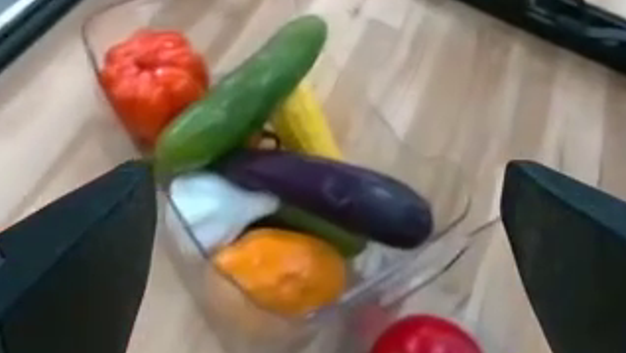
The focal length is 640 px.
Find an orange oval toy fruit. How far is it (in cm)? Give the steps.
Location: (282, 265)
Opposite edges: (248, 233), (325, 303)
Size in pixels = sqrt((325 - 248)**2 + (303 - 233)**2) = 104 px
Physical size ~ 6.4 cm
Distance from the camera = focal length * physical size / size in pixels = 640 * 6.4 / 104 = 39.4 cm
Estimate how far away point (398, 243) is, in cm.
41.3
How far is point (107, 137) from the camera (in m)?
0.50
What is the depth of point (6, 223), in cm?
43.7
